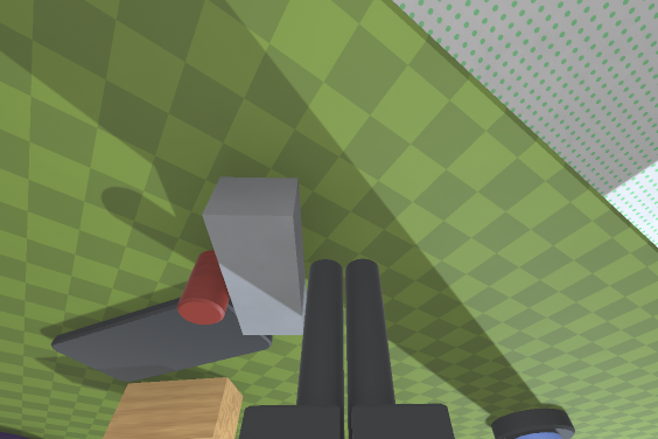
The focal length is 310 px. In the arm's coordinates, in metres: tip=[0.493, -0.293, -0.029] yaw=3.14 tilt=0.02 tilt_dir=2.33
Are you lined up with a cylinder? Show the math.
Cylinder: at (204, 292)
Spot straight below the gripper: (341, 199)
Offset right in the image ≈ -0.070 m
Offset up in the image ≈ -0.033 m
Image right, in the arm's axes = (cos(yaw), sin(yaw)) = (cos(3.14), sin(3.14)) = (-1.000, 0.002)
Image up, in the arm's axes = (-sin(yaw), cos(yaw)) = (-0.002, -1.000)
Move = offset right × image right + offset up × image up = -0.070 × (-1.000, 0.002) + (-0.033) × (-0.002, -1.000) = (0.070, 0.033) m
Target = tip + move = (0.493, -0.293) + (0.070, 0.033) = (0.563, -0.260) m
Length of the move = √(0.070² + 0.033²) = 0.077 m
Lined up (within 0.02 m)? 0.077 ≥ 0.02, so no
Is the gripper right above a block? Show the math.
Block: at (260, 251)
Spot straight below the gripper: (341, 199)
Offset right in the image ≈ -0.037 m
Offset up in the image ≈ -0.007 m
Image right, in the arm's axes = (cos(yaw), sin(yaw)) = (cos(3.14), sin(3.14)) = (-1.000, 0.002)
Image up, in the arm's axes = (-sin(yaw), cos(yaw)) = (-0.002, -1.000)
Move = offset right × image right + offset up × image up = -0.037 × (-1.000, 0.002) + (-0.007) × (-0.002, -1.000) = (0.037, 0.007) m
Target = tip + move = (0.493, -0.293) + (0.037, 0.007) = (0.530, -0.286) m
Length of the move = √(0.037² + 0.007²) = 0.038 m
Lined up (within 0.02 m)? 0.038 ≥ 0.02, so no
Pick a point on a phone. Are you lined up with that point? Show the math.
Phone: at (156, 342)
Spot straight below the gripper: (341, 199)
Offset right in the image ≈ -0.138 m
Offset up in the image ≈ -0.119 m
Image right, in the arm's axes = (cos(yaw), sin(yaw)) = (cos(3.14), sin(3.14)) = (-1.000, 0.002)
Image up, in the arm's axes = (-sin(yaw), cos(yaw)) = (-0.002, -1.000)
Move = offset right × image right + offset up × image up = -0.138 × (-1.000, 0.002) + (-0.119) × (-0.002, -1.000) = (0.138, 0.119) m
Target = tip + move = (0.493, -0.293) + (0.138, 0.119) = (0.631, -0.174) m
Length of the move = √(0.138² + 0.119²) = 0.182 m
Lined up (within 0.02 m)? 0.182 ≥ 0.02, so no
